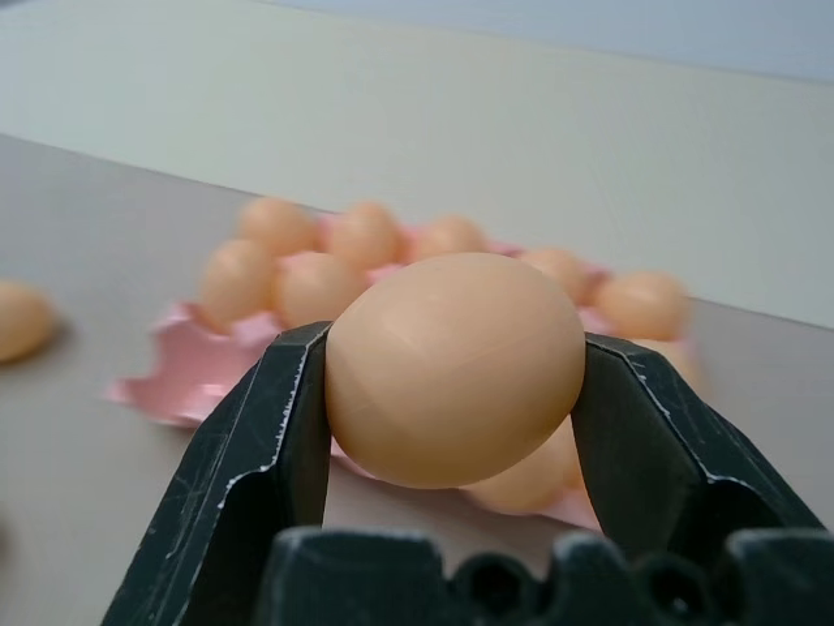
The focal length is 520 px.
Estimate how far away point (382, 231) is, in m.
0.271
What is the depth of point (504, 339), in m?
0.081
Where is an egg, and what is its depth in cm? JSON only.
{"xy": [456, 359], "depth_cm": 7.9}
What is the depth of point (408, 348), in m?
0.080
